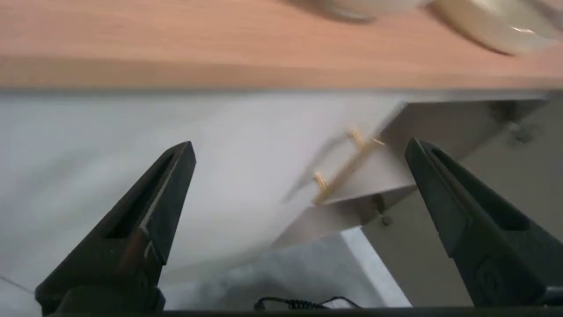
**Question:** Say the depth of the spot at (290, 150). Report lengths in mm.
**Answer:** approx. 292 mm

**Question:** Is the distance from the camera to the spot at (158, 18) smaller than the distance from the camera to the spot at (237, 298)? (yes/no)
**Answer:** yes

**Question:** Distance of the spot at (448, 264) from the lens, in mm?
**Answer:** approx. 698 mm

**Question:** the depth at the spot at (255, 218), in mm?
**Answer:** approx. 451 mm

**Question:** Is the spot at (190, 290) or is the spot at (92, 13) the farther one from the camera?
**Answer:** the spot at (190, 290)

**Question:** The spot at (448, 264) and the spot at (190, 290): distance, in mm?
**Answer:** approx. 671 mm

